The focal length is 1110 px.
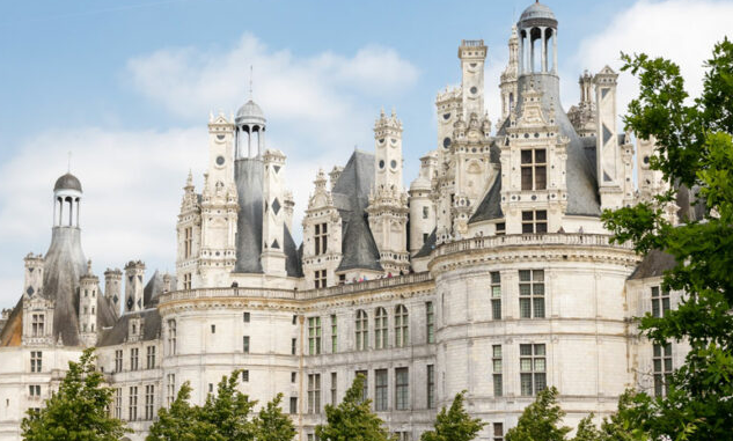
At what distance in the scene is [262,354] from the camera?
6722cm

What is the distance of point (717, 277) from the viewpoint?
14732 mm

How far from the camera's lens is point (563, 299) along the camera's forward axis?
5273cm

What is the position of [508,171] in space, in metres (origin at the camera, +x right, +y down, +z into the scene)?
(6.89, -2.34, 54.35)

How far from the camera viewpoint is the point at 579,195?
55.1m

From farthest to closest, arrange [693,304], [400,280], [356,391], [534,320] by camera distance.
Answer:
[400,280] → [534,320] → [356,391] → [693,304]

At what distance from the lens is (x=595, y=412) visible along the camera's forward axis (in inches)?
2025

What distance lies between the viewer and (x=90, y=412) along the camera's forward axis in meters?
35.7

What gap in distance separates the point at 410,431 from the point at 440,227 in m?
11.5

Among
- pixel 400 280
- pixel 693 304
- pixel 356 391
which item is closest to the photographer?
pixel 693 304

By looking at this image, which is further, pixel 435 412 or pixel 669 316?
pixel 435 412

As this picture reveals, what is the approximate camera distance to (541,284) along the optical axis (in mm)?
53239

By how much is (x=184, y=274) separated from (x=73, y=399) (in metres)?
35.5

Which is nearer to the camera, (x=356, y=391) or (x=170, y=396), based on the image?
(x=356, y=391)

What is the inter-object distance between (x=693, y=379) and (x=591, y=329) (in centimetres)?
3782

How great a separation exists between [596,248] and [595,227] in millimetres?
1799

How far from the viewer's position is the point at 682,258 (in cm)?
1569

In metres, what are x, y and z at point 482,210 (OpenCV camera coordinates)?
(5.84, -0.51, 56.57)

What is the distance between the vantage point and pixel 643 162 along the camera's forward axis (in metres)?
61.0

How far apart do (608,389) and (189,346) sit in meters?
26.9

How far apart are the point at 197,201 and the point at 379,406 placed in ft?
61.3

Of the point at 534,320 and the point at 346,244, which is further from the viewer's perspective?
the point at 346,244

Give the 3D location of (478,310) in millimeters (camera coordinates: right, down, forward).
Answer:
(5435, 4396, 53997)
